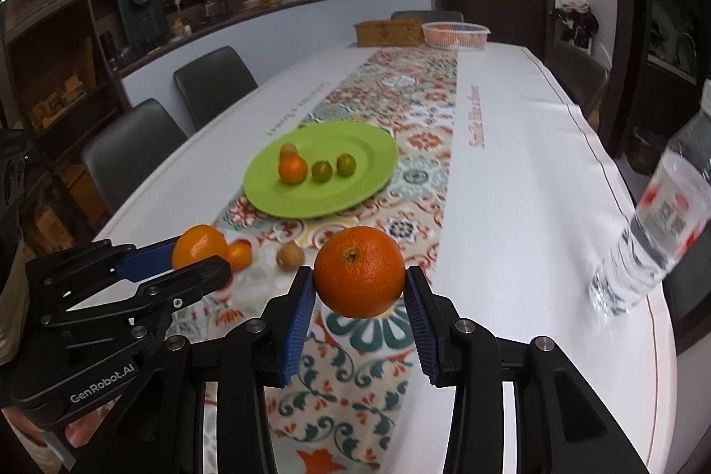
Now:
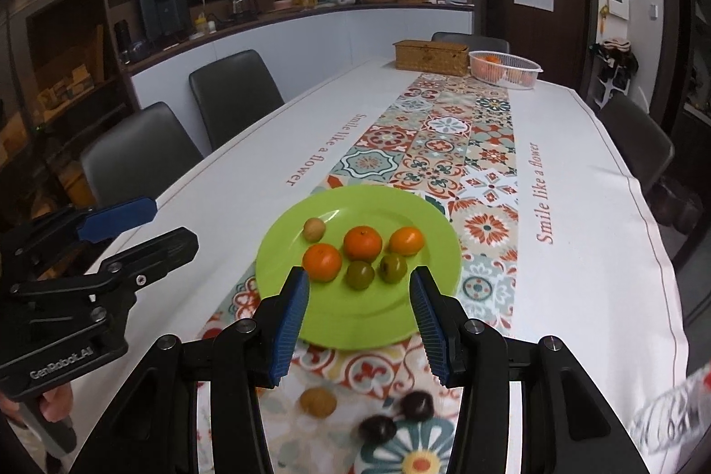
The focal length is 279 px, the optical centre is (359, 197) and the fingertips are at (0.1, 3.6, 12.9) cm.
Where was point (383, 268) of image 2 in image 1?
[337, 165]
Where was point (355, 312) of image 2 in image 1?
[319, 197]
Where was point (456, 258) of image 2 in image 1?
[396, 159]
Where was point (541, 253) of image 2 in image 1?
[473, 152]
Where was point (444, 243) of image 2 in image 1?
[387, 152]
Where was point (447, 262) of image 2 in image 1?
[388, 162]
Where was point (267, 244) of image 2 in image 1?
[252, 171]
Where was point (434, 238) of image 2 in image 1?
[379, 149]
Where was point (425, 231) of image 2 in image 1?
[373, 145]
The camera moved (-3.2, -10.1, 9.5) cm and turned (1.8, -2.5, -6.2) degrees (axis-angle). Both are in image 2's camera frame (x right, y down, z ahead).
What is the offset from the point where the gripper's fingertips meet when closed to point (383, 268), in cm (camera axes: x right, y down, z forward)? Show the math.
In image 1: (337, 165)
Lens distortion: small
Corrected for the turn = (337, 165) rotated by (-1.8, 2.5, 6.2) degrees = (352, 172)
Shift in y = 172 - 268 = -96 px
Pixels from centre = 172 - 197 = -25 px
Depth = (focal length * move down - pixels from centre * move ahead) / shift = (279 * (-10.1) - (-25) * 9.5) / (-96) = (-2817.9 - (-237.5)) / (-96) = -2580.4 / (-96) = 26.9 cm
Right of the camera ≈ 2.4 cm
Down from the camera ≈ 7.0 cm
Offset = (right, down, depth) - fingertips = (2.4, 7.0, 26.9) - (0.1, 3.6, 12.9) = (2.3, 3.4, 14.0) cm
If I closed now, would that point be between the fingertips? no
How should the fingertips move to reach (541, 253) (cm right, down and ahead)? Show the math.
In image 1: (473, 152)
Lens distortion: too large to triangulate
Depth ≈ 28.1 cm
Right of the camera ≈ 22.0 cm
Down from the camera ≈ 6.7 cm
Offset = (right, down, depth) - fingertips = (22.0, 6.7, 28.1) - (0.1, 3.6, 12.9) = (21.9, 3.1, 15.2) cm
If I closed now, would that point be between the fingertips? no
